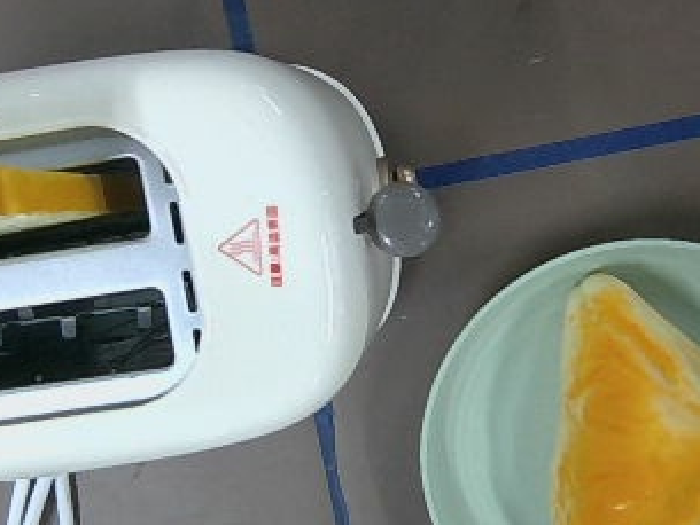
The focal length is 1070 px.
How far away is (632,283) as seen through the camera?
0.478 meters

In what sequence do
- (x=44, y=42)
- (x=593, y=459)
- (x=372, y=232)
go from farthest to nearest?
(x=44, y=42)
(x=593, y=459)
(x=372, y=232)

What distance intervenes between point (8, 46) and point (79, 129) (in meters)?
0.185

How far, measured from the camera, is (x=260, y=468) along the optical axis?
0.519 meters

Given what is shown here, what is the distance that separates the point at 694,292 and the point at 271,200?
237mm

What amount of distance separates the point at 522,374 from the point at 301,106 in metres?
0.215

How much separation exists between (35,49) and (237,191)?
0.213 meters

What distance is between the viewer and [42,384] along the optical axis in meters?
0.351

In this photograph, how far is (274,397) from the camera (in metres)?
0.336

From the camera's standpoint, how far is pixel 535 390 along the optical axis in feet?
1.633

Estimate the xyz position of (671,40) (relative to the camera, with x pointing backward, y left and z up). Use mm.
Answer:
(-465, -141, 98)

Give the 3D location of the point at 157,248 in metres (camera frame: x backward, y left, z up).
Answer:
(-0.337, 0.061, 0.004)

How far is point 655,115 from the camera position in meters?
0.472

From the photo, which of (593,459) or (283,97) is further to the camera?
(593,459)

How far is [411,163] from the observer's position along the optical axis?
1.593 ft

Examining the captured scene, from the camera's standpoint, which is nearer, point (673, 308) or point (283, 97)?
point (283, 97)

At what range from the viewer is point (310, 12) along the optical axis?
0.477 m

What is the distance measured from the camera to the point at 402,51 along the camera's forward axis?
477mm

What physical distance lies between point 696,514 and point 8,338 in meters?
0.300

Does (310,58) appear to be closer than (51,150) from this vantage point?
No

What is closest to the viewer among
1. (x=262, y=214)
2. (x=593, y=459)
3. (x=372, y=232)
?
(x=262, y=214)

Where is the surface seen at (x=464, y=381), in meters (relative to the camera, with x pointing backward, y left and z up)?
(-0.492, -0.053, -0.055)

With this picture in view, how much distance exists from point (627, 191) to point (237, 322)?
0.223 m
